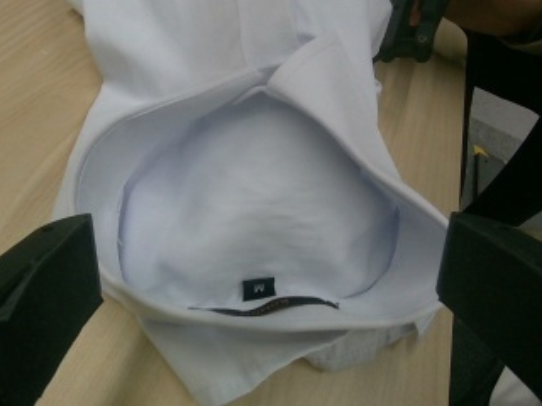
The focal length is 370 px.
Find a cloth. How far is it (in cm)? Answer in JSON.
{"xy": [232, 180], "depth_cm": 15.2}
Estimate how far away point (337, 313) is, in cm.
13.4
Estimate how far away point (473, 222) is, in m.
0.083
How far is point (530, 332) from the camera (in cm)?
6.9
